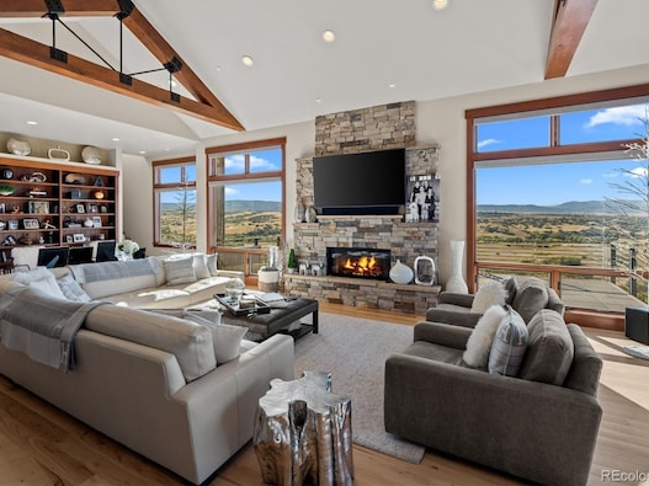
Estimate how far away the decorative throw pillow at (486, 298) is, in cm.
328.5
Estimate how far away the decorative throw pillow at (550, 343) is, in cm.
189.0
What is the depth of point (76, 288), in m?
3.987
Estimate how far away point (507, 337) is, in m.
2.021
